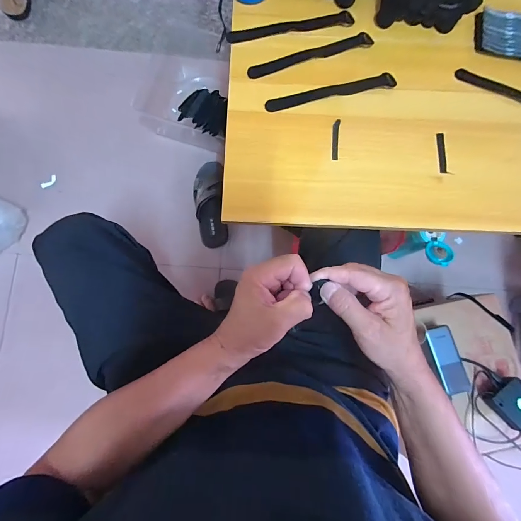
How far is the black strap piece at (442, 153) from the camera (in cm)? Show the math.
Opposite edges: (439, 133), (443, 174)
Physical size ≈ 5.9 cm
Apparent size = √((443 − 439)² + (174 − 133)²) = 41 px
Focal length ≈ 300 px
Distance from the camera = focal length × physical size ÷ apparent size = 300 × 5.9 ÷ 41 = 43.2 cm
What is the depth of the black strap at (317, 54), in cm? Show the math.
Opposite edges: (247, 73), (371, 38)
Physical size ≈ 19.5 cm
Apparent size = √((371 − 247)² + (73 − 38)²) = 129 px
Distance from the camera = focal length × physical size ÷ apparent size = 300 × 19.5 ÷ 129 = 45.3 cm
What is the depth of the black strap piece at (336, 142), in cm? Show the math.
Opposite edges: (336, 119), (333, 160)
Physical size ≈ 5.9 cm
Apparent size = √((336 − 333)² + (160 − 119)²) = 41 px
Distance from the camera = focal length × physical size ÷ apparent size = 300 × 5.9 ÷ 41 = 43.2 cm
